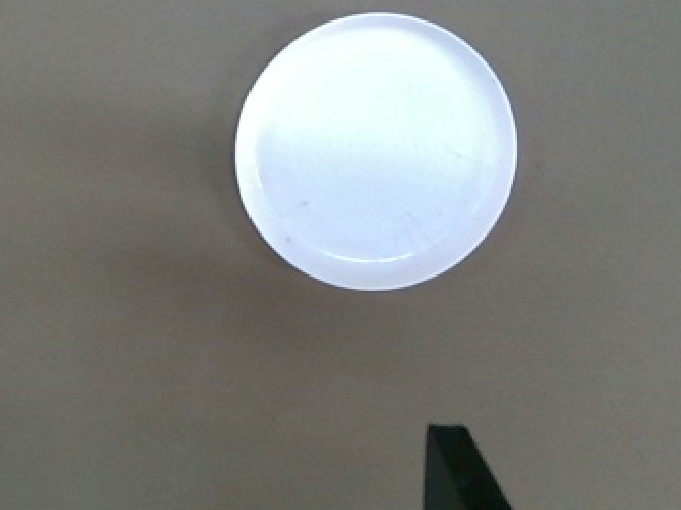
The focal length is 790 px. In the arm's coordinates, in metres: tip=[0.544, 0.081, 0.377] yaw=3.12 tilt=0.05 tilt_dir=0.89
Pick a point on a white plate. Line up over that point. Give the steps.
White plate: at (373, 152)
Spot straight below the gripper: (250, 158)
Gap right in the picture ~ 0.082 m
Gap up in the picture ~ 0.002 m
Picture right, in the arm's axes = (cos(yaw), sin(yaw)) = (cos(3.12), sin(3.12)) = (-1.000, 0.022)
Picture up, in the arm's axes = (-sin(yaw), cos(yaw)) = (-0.022, -1.000)
Move = gap right * picture right + gap up * picture up = 0.082 * (-1.000, 0.022) + 0.002 * (-0.022, -1.000) = (-0.082, 0.000) m
New position = tip + move = (0.544, 0.081) + (-0.082, 0.000) = (0.462, 0.081) m
Length of the move = sqrt((-0.082)**2 + 0.000**2) = 0.082 m
Already lined up (within 0.02 m)? 0.082 >= 0.02, so no
